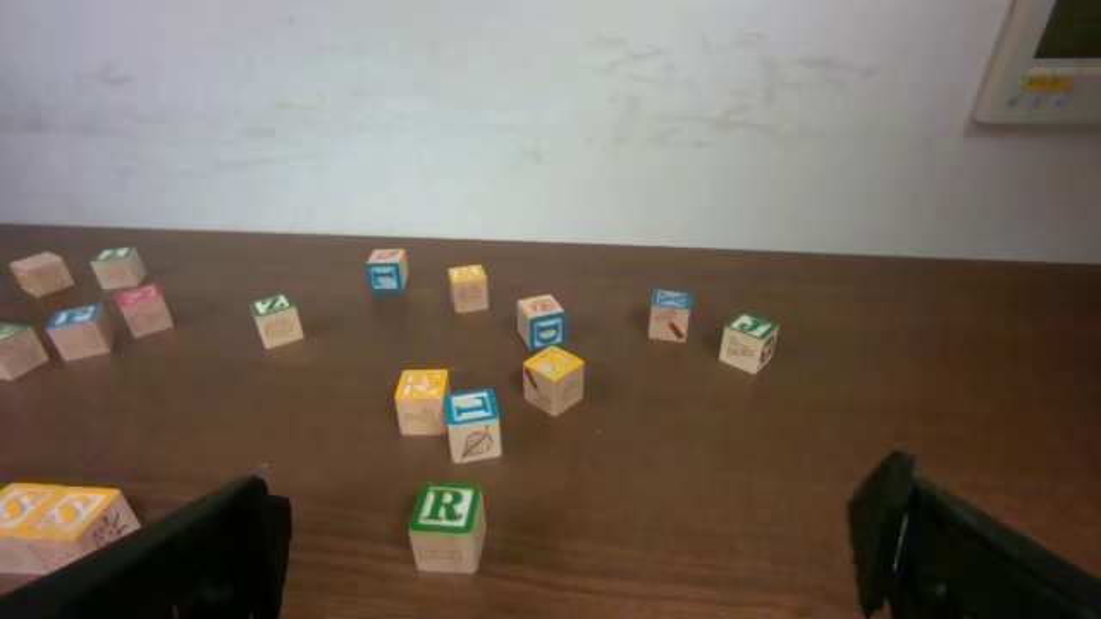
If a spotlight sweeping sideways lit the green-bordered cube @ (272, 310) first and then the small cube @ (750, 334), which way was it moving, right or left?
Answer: Right.
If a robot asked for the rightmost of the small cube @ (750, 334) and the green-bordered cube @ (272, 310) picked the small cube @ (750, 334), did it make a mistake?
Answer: No.
